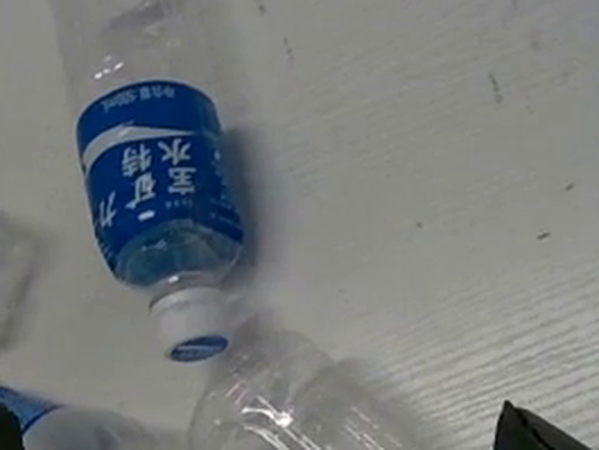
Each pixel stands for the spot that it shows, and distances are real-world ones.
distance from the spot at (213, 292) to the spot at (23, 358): 13.3 centimetres.
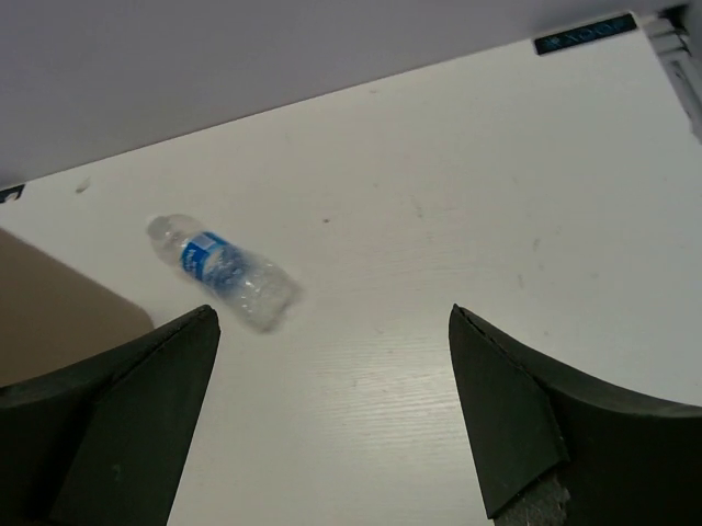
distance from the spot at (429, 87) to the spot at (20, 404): 57.3 centimetres.
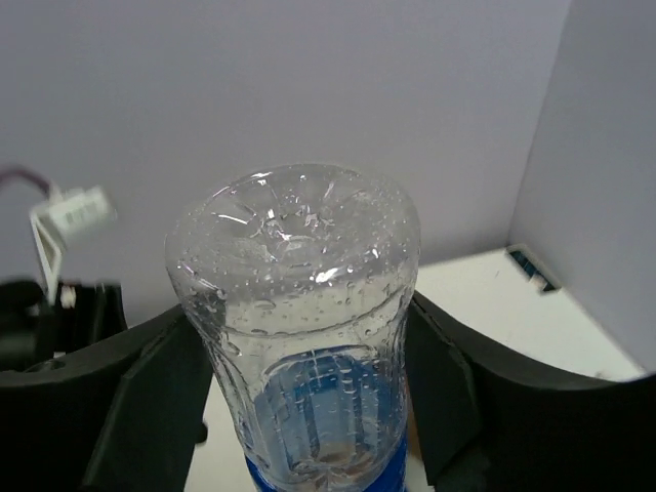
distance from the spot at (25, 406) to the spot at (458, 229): 71.3 centimetres.
